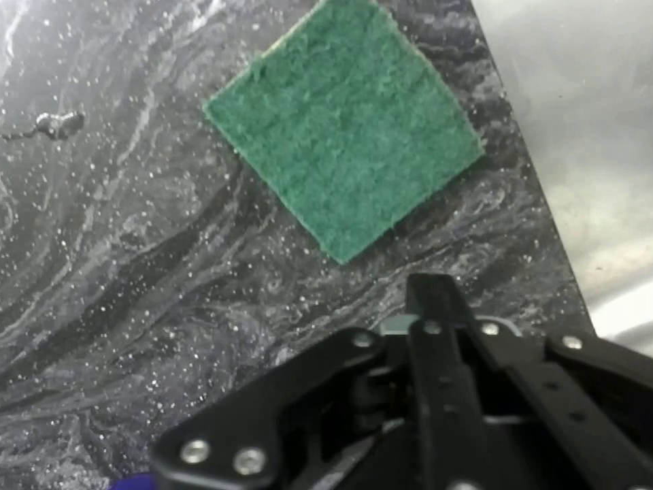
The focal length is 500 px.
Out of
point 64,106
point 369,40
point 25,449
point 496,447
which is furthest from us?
point 25,449

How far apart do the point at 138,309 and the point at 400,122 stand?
13.9cm

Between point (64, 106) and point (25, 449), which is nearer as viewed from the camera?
point (64, 106)

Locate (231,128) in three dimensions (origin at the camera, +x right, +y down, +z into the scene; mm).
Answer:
(-34, -42, 181)

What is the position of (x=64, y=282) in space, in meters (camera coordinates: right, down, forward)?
(-0.114, 0.016, 0.221)

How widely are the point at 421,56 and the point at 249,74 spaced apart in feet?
0.199

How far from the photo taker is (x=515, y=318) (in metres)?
0.218

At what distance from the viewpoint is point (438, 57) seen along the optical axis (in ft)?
0.604

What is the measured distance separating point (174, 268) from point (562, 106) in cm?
26.6

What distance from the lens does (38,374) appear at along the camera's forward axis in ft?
0.776

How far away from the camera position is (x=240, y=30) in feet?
0.605

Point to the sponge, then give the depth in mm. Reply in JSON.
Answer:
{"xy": [346, 129], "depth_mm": 183}

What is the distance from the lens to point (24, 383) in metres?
0.239

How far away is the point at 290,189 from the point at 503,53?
0.660ft

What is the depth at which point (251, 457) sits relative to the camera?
0.286ft

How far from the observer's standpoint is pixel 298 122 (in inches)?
7.16

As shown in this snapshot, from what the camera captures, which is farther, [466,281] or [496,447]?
[466,281]

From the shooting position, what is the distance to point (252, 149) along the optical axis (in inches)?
7.31
